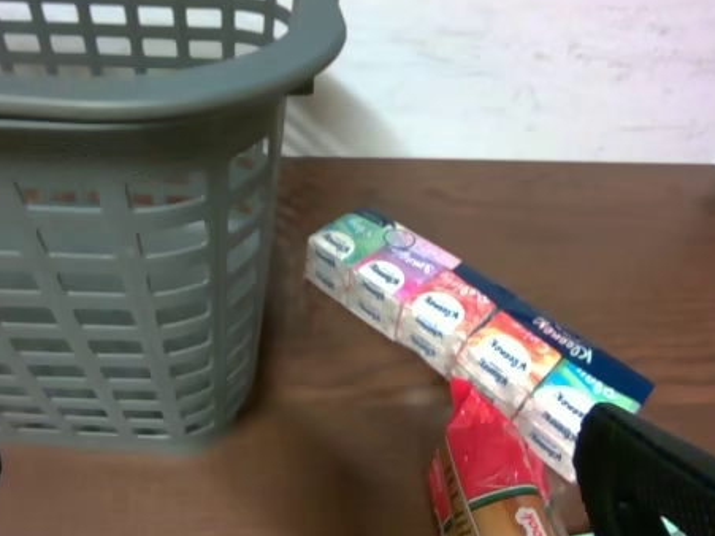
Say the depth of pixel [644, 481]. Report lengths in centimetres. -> The camera is 8.2 centimetres from pixel [644, 481].
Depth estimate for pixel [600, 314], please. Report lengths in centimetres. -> The depth is 48.0 centimetres.
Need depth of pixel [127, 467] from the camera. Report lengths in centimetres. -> Estimated at 32.8 centimetres.
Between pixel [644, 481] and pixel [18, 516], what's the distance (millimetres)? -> Somewhere around 353 millimetres.
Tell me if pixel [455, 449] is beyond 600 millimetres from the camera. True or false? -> false
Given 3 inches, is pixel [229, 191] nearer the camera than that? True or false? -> false
